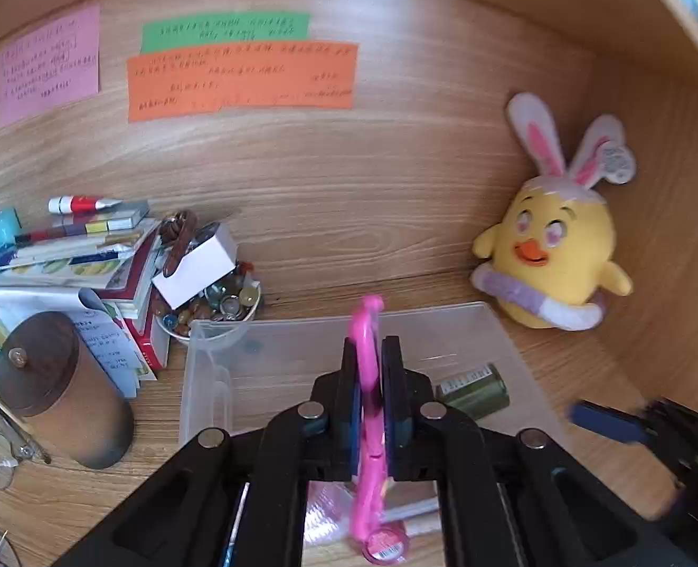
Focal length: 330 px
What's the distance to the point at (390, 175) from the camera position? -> 32.7 cm.
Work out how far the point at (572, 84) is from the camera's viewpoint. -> 28.4 cm.
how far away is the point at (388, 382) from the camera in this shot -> 9.4 cm.
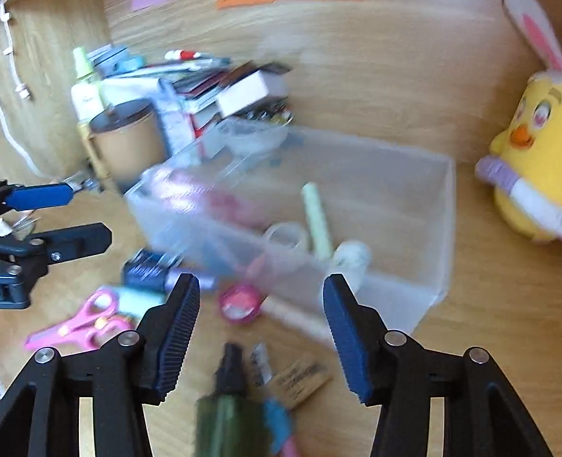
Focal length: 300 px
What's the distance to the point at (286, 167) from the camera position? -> 34.4 cm.
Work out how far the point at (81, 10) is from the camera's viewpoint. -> 32.9 cm.
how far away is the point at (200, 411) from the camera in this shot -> 14.3 cm.
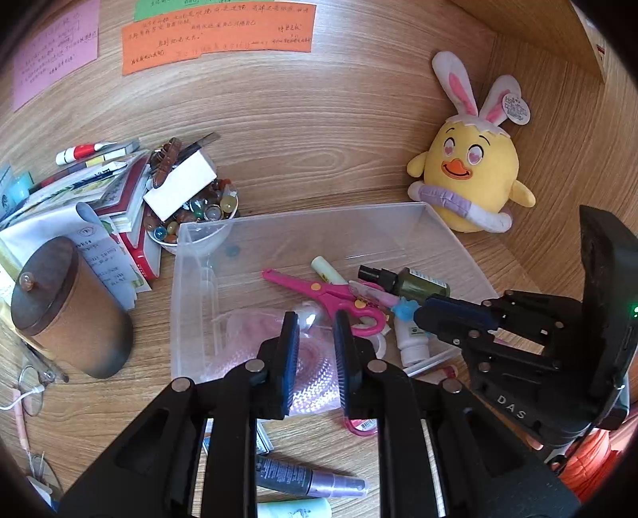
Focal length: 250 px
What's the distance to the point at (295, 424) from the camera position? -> 16.3 cm.
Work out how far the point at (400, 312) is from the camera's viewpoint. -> 18.3 cm.
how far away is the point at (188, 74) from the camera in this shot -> 17.4 cm.
